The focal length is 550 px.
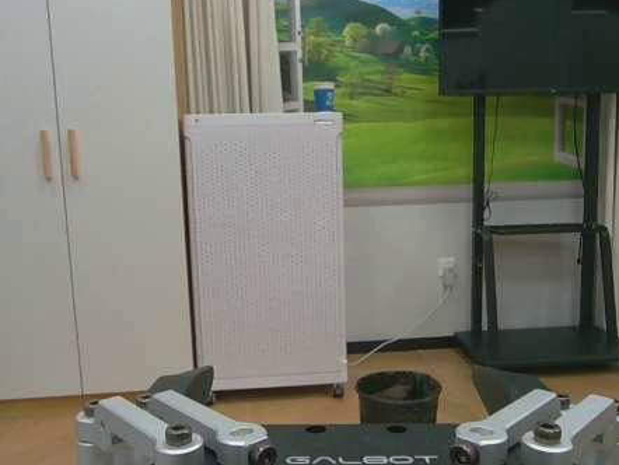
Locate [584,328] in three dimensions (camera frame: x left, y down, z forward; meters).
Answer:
(-1.273, 0.445, 2.513)

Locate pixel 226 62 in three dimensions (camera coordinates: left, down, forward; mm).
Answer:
(333, -679, 2229)

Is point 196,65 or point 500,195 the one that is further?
point 500,195

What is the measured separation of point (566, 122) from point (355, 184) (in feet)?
3.35

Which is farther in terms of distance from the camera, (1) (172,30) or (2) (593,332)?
(2) (593,332)

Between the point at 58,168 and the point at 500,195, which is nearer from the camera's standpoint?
the point at 58,168

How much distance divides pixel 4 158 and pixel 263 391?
1.23 metres

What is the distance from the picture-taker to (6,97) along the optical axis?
6.014ft

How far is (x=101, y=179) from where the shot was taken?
189.0cm

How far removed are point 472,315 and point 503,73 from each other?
41.56 inches

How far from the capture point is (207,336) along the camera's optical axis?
6.539 feet

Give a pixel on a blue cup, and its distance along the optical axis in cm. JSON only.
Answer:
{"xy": [322, 95], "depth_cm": 201.3}

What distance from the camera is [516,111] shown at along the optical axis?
250.0 cm

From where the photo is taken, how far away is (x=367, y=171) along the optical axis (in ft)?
8.11

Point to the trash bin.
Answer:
(398, 398)

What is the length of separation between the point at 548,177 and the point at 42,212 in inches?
83.73

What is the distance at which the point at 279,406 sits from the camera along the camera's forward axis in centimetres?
198.8

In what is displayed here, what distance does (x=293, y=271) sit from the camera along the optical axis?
1.99 meters

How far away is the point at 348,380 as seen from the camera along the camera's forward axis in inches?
87.00
